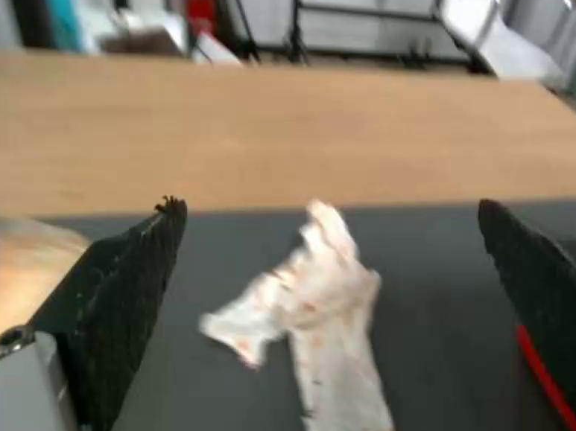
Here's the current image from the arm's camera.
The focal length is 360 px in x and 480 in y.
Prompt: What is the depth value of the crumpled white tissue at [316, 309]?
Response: 221 mm

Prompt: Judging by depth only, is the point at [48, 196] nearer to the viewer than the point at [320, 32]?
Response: yes

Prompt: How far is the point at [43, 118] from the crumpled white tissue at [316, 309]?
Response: 305 mm

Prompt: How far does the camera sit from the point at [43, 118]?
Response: 357 mm

